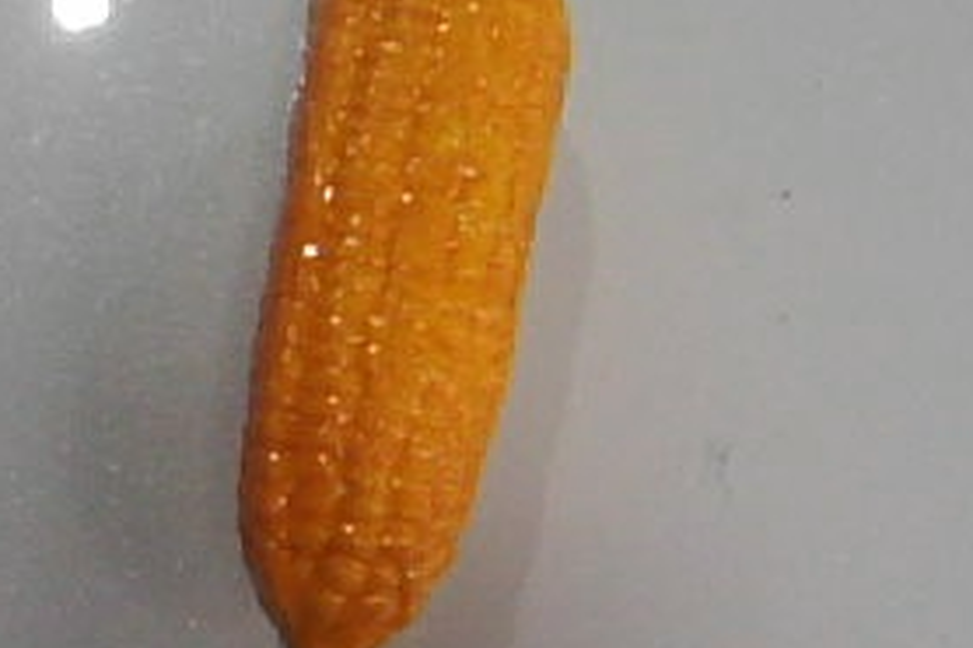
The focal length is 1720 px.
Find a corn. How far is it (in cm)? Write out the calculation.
Position in the image: (439, 19)
Edges: (269, 263), (515, 301)
Apparent span = sqrt((515 - 269)^2 + (301 - 263)^2) = 249 px
Actual span: about 4.0 cm
Depth = focal length * actual span / apparent span = 1720 * 4.0 / 249 = 27.6 cm
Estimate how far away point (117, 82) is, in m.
0.324
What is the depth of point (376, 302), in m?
0.265
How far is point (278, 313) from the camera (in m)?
0.268
